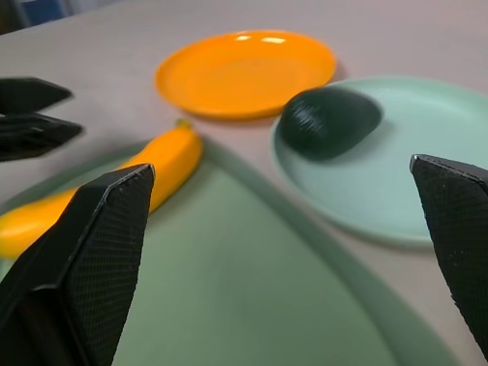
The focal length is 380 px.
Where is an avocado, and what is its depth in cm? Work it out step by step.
Position in the image: (326, 120)
Opposite edges: (301, 92), (354, 145)
Size in the image = √((354 − 301)² + (145 − 92)²) = 75 px
Physical size ≈ 5.5 cm
Distance from the camera = focal length × physical size / size in the image = 380 × 5.5 / 75 = 27.9 cm
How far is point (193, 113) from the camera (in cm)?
36.4
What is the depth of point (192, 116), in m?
0.361
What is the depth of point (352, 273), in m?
0.215
